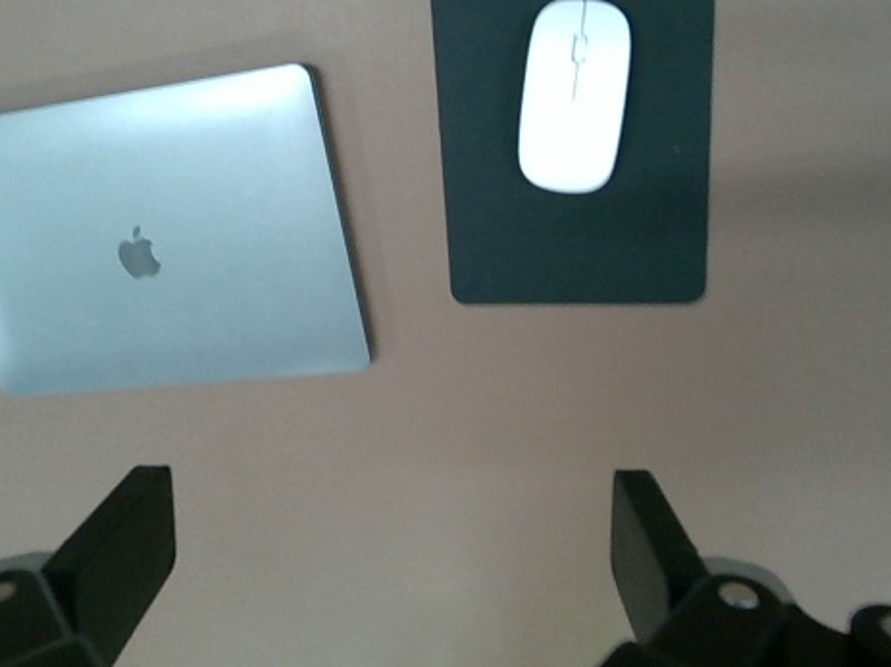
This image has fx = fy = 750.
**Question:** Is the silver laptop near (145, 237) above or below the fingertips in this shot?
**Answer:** above

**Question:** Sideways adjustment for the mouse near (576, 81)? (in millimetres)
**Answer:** right: 88 mm

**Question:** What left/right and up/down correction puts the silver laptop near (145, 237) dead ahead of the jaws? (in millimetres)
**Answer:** left: 194 mm, up: 23 mm

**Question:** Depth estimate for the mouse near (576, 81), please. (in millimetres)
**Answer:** about 423 mm

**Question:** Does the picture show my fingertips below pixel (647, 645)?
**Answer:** no

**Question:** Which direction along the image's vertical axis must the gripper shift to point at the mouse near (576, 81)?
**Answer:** up

